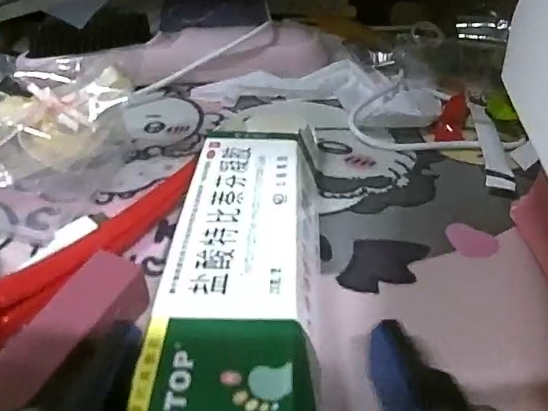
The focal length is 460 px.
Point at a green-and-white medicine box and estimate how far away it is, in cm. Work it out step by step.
Location: (236, 300)
Edge pixels: (144, 328), (310, 322)
Apparent size = √((310 - 144)² + (328 - 322)²) = 166 px
Physical size ≈ 4.0 cm
Distance from the camera = focal length × physical size / apparent size = 460 × 4.0 / 166 = 11.1 cm
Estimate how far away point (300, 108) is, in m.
0.25
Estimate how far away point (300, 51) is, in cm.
25.8
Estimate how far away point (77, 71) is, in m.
0.18
